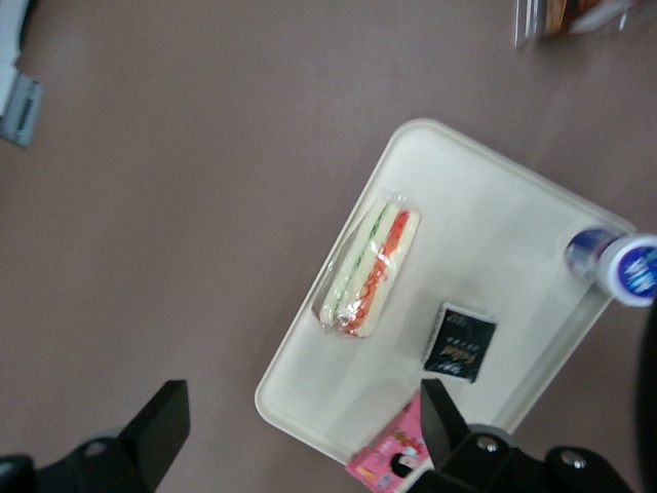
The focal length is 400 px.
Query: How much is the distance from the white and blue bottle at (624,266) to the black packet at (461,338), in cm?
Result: A straight line from the white and blue bottle at (624,266) to the black packet at (461,338) would be 15.2 cm long.
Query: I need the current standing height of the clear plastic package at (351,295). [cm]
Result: In this pose, the height of the clear plastic package at (351,295) is 10.8 cm.
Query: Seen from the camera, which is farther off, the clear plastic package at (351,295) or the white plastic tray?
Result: In this photo, of the clear plastic package at (351,295) and the white plastic tray, the more distant one is the white plastic tray.
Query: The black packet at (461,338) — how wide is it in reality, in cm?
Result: The black packet at (461,338) has a width of 5.2 cm.
